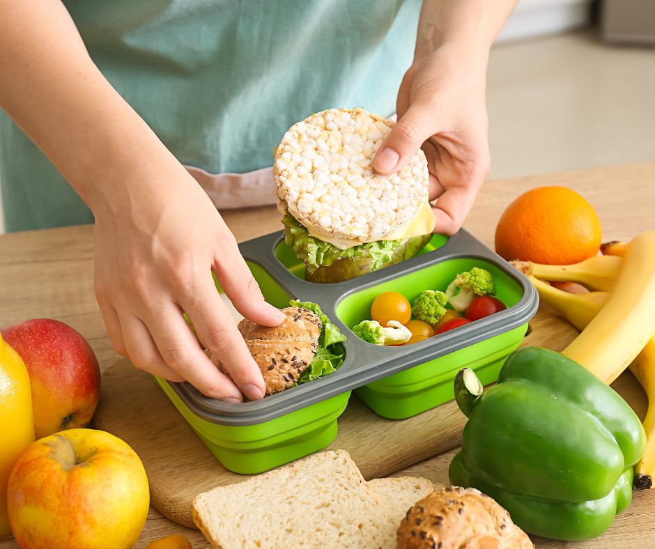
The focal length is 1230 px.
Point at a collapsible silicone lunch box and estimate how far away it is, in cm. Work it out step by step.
Location: (363, 360)
Edge pixels: (196, 430), (522, 276)
Size in the image = sqrt((522 - 196)**2 + (430 - 276)**2) = 361 px
Real size ~ 20.6 cm
Depth = focal length * real size / size in the image = 1230 * 20.6 / 361 = 70.2 cm
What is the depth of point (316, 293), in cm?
73.4
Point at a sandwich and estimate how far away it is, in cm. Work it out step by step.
Location: (348, 196)
Edge pixels: (306, 118), (384, 266)
Size in the image = sqrt((384 - 306)**2 + (266 - 118)**2) = 167 px
Real size ~ 10.0 cm
Depth = focal length * real size / size in the image = 1230 * 10.0 / 167 = 73.7 cm
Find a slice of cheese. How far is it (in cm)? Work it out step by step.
Location: (399, 234)
Edge pixels: (310, 235), (433, 221)
Size in the image = sqrt((433 - 310)**2 + (235 - 221)**2) = 124 px
Real size ~ 7.5 cm
Depth = focal length * real size / size in the image = 1230 * 7.5 / 124 = 74.4 cm
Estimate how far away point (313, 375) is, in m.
0.664
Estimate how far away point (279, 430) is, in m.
0.660
